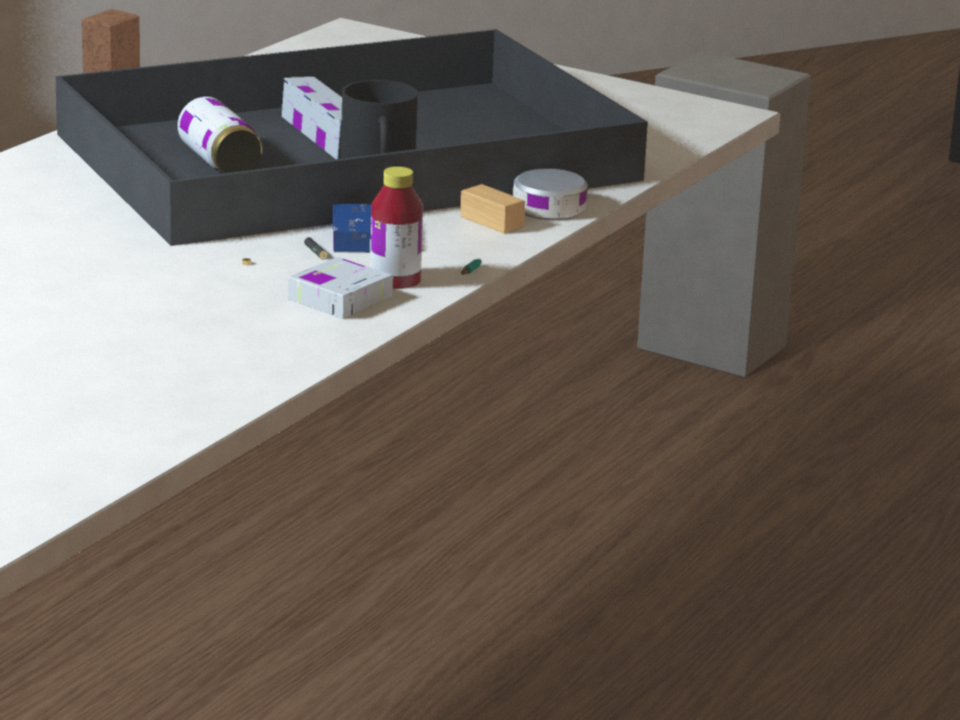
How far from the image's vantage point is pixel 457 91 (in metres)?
3.41

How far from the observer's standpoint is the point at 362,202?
296.6 cm

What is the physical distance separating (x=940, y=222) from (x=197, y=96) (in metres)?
2.78

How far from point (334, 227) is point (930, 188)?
10.627 ft

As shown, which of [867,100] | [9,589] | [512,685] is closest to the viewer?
[9,589]

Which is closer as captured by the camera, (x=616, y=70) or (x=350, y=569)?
(x=350, y=569)

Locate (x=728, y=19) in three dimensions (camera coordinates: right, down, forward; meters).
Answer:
(0.636, -0.871, 6.686)

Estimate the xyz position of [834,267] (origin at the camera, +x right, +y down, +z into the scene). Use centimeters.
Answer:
(73.5, -19.2, 542.0)

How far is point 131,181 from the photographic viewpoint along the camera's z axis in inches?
116.84

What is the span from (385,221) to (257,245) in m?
0.20

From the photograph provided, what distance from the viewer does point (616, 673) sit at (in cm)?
388.1

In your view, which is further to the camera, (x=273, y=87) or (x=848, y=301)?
(x=848, y=301)

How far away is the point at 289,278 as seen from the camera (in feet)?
8.99

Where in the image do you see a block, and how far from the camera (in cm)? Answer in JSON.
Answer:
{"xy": [492, 208], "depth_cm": 295.2}

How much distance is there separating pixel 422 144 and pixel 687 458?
148.2 cm

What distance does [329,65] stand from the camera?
332.9cm

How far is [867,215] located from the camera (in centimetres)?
571.2

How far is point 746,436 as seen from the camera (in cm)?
465.2
